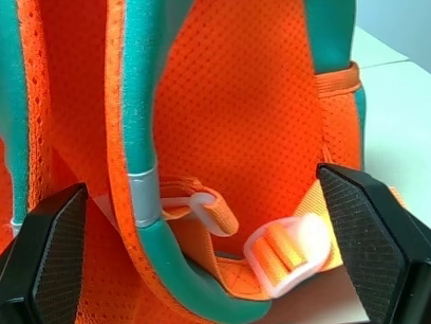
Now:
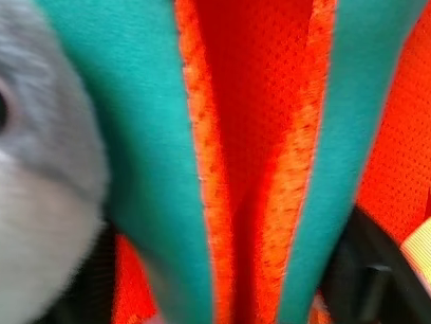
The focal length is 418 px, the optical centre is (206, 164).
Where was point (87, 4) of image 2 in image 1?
out of view
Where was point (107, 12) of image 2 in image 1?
out of view
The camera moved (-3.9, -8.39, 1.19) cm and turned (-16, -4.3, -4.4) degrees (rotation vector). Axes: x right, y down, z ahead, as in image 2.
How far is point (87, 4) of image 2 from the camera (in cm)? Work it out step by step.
Same point in image 1: out of view, so can't triangulate
Depth by eye ≈ 8.3 cm
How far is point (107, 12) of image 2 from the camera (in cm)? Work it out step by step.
Same point in image 1: out of view, so can't triangulate
Depth by eye ≈ 8.1 cm
